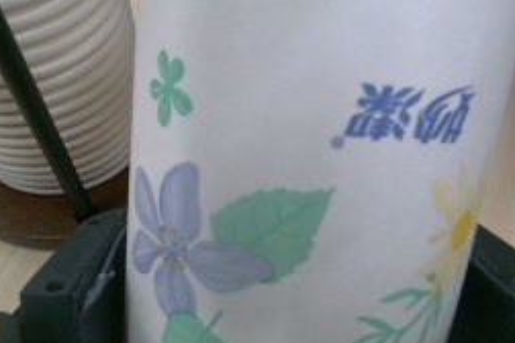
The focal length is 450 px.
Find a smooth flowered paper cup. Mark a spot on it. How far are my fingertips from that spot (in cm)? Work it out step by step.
Where the fingertips would meet: pixel (269, 237), depth ≈ 11.4 cm
Smooth flowered paper cup: pixel (325, 70), depth ≈ 4.3 cm
Forward = object depth - fingertip depth = 4.3 - 11.4 = -7.1 cm
Right of the fingertips ≈ 0.0 cm
Down from the fingertips ≈ -2.1 cm
Distance = √(forward² + right² + down²) = √((-7.1)² + 0.0² + (-2.1)²) = 7.4 cm
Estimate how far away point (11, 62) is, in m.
0.099
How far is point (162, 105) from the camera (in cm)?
5.2
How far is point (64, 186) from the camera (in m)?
0.145
